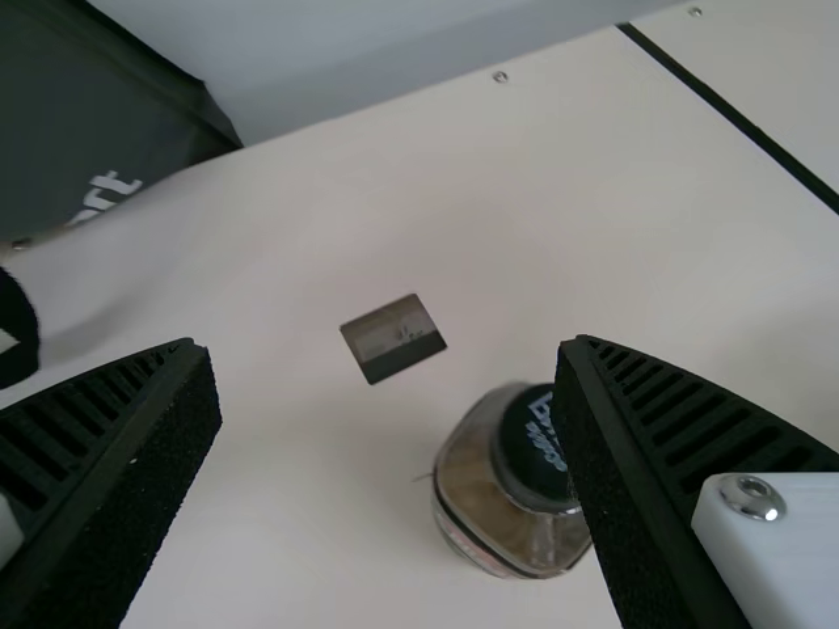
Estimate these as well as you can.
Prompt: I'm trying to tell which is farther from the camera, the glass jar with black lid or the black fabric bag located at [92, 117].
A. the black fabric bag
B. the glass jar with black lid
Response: A

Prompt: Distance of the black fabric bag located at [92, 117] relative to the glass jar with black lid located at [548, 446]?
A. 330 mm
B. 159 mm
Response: A

